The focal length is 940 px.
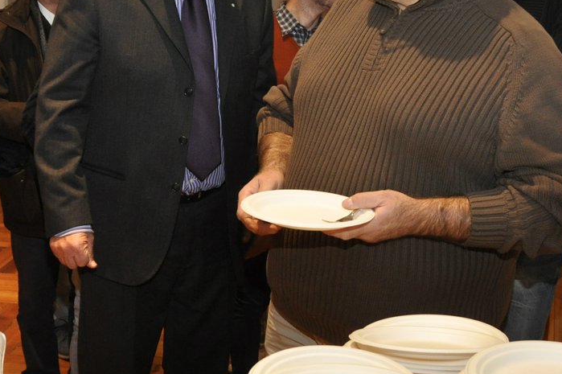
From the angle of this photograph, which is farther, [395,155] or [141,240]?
[141,240]

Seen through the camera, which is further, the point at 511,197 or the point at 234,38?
the point at 234,38

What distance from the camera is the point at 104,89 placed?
92.4 inches

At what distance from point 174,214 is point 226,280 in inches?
12.1

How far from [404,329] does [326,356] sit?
199mm

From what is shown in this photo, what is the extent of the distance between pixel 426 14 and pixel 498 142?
30 centimetres

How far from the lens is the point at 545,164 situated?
5.49ft

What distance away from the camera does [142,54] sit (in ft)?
7.61

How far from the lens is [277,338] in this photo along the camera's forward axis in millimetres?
2103

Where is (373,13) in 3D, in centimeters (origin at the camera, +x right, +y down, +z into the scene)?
(19, -36, 197)

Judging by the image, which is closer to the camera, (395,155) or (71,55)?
(395,155)

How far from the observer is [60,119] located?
90.8 inches

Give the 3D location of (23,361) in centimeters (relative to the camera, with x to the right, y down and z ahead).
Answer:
(-108, 73, 392)

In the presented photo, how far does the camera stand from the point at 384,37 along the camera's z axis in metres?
1.89

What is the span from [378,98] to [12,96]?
1.83m

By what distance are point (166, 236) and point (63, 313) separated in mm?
1784

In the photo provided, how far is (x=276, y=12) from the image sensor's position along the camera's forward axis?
3836 mm

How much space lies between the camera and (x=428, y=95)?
178 cm

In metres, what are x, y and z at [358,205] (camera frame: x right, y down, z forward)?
(0.13, 0.03, 1.64)

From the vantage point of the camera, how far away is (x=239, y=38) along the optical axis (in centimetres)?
249

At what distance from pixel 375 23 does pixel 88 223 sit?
860 millimetres
